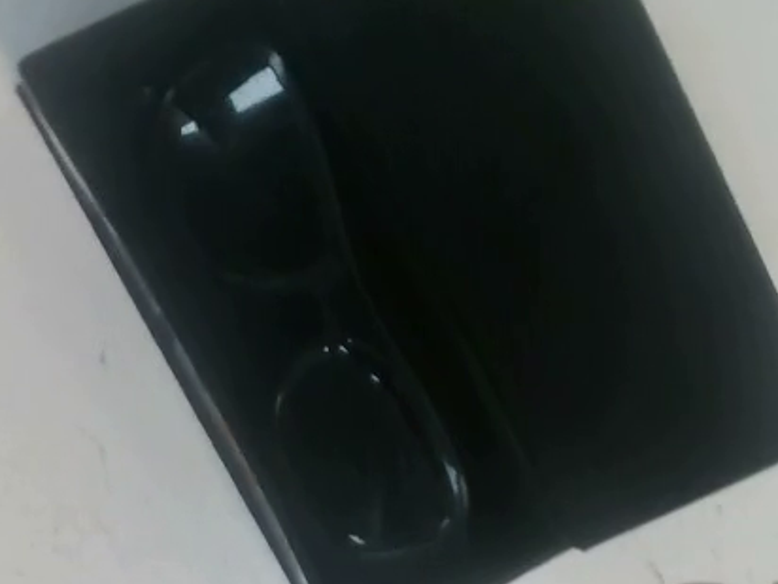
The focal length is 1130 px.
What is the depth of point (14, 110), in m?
0.29
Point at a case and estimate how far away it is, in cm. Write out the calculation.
Pixel: (578, 274)
Endpoints: (162, 351), (683, 93)
Apparent span = √((683 - 162)² + (351 - 93)²) = 581 px
Real span ≈ 13.9 cm
Distance = focal length · real span / apparent span = 1130 · 13.9 / 581 = 27.0 cm
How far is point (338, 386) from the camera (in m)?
0.28
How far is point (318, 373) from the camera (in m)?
0.28
